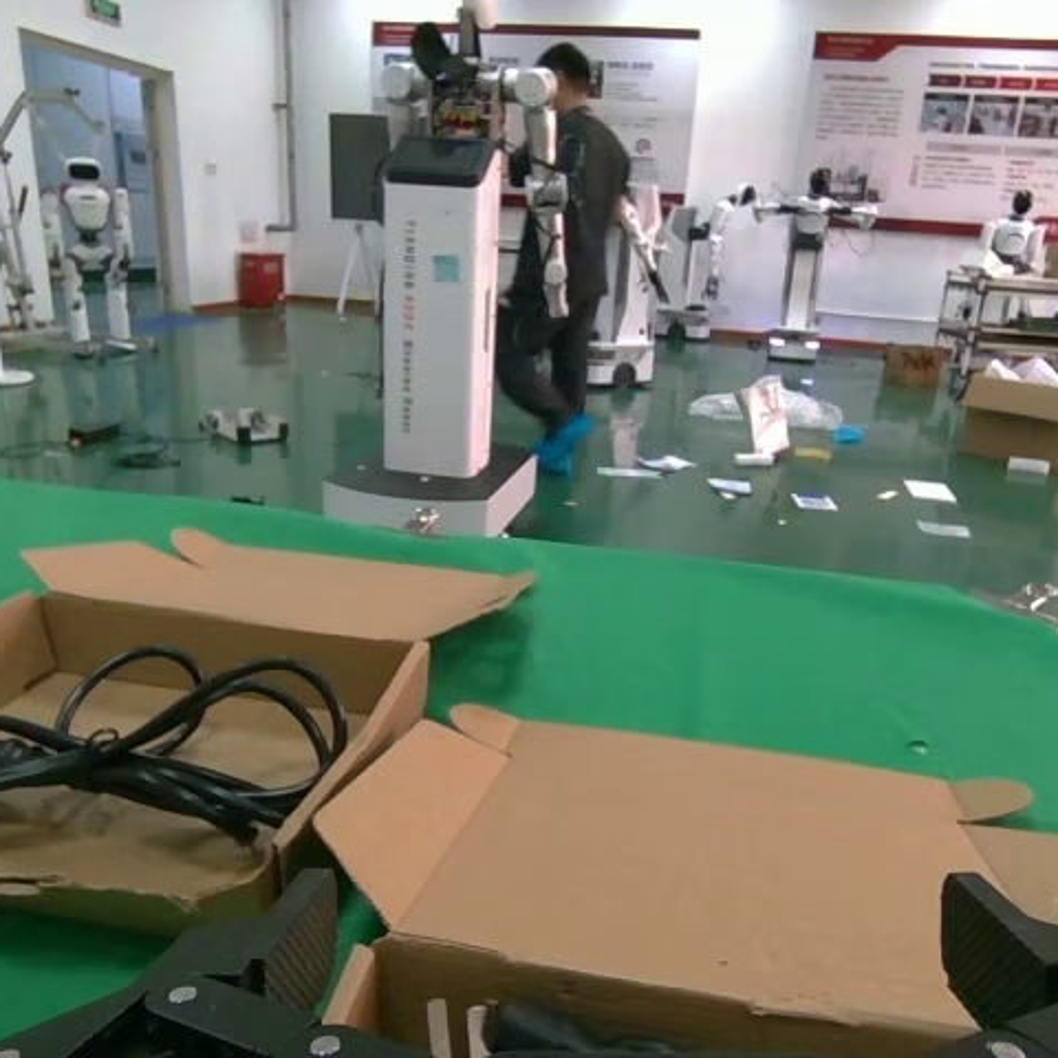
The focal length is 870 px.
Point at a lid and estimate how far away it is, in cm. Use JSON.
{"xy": [283, 589], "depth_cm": 63.9}
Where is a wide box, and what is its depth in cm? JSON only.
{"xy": [1017, 419], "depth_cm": 432.9}
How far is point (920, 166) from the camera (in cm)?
624.4
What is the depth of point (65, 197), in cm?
526.3
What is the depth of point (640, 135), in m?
6.364
